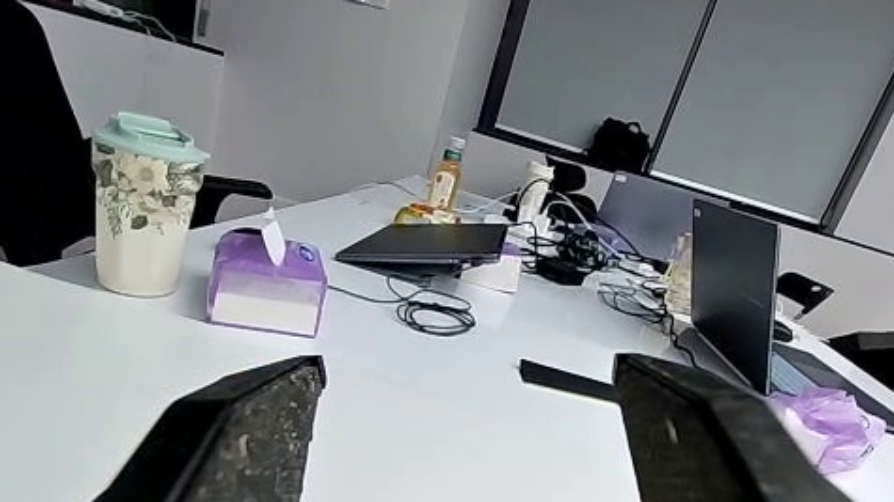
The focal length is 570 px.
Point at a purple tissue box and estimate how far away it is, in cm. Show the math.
Pixel: (256, 294)
Endpoints: (210, 274), (324, 290)
Size in pixels = sqrt((324 - 210)^2 + (290 - 274)^2) = 115 px
Real size ≈ 10.0 cm
Depth = focal length * real size / size in pixels = 570 * 10.0 / 115 = 49.6 cm
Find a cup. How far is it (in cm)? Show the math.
Pixel: (147, 162)
Endpoints: (116, 290), (157, 120)
Size in pixels = sqrt((157 - 116)^2 + (290 - 120)^2) = 175 px
Real size ≈ 15.6 cm
Depth = focal length * real size / size in pixels = 570 * 15.6 / 175 = 50.8 cm
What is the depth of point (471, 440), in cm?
45.8
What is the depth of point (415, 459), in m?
0.410
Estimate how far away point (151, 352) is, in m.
0.445
